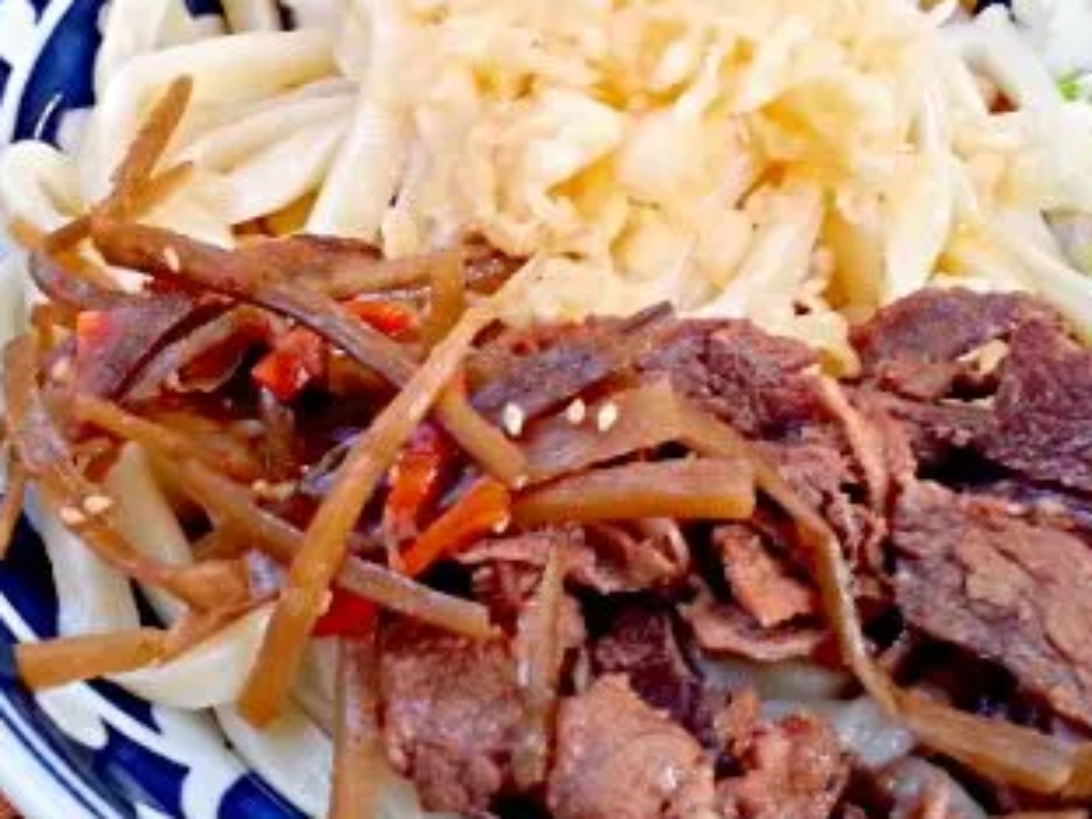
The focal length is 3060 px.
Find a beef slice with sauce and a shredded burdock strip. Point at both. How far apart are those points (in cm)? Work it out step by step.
Beef slice with sauce: pixel (1044, 617), depth ≈ 37.3 cm
Shredded burdock strip: pixel (309, 316), depth ≈ 39.5 cm
Gap in the image plane ≈ 9.7 cm
Depth gap = 39.5 − 37.3 = 2.2 cm
Total distance = √(gap in the image plane² + depth gap²) = √(9.7² + 2.2²) = 9.9 cm
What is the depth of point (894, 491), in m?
0.391
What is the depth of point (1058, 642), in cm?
37.2
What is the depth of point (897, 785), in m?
0.374
